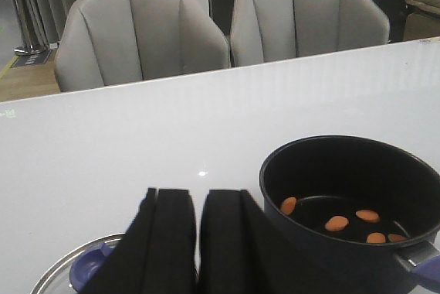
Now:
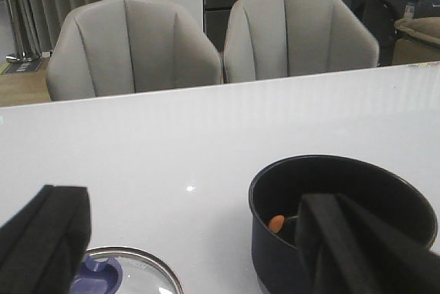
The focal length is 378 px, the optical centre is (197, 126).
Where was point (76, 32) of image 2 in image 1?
[81, 22]
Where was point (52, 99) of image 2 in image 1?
[61, 90]
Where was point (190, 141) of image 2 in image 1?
[199, 126]
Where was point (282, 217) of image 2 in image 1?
[294, 199]
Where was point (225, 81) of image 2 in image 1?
[232, 65]
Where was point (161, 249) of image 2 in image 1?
hidden
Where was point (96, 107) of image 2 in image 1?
[105, 97]
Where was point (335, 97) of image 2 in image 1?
[345, 76]
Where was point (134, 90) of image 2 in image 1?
[142, 77]
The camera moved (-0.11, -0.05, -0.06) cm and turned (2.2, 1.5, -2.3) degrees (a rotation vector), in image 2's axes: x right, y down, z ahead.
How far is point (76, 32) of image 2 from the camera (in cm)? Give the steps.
Same point in image 1: (81, 22)
Lens distortion: small
With the camera's turn undone = (81, 22) rotated by (-2.2, -1.5, 2.3) degrees = (75, 32)
Shift in x = 75 - 76 = -1 px, too small to triangulate
Estimated depth ≈ 107.5 cm
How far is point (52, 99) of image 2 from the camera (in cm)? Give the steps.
Same point in image 1: (61, 90)
Lens distortion: small
With the camera's turn undone = (61, 90) rotated by (-2.2, -1.5, 2.3) degrees = (51, 99)
Shift in x = 51 - 52 = -1 px, too small to triangulate
Estimated depth ≈ 104.1 cm
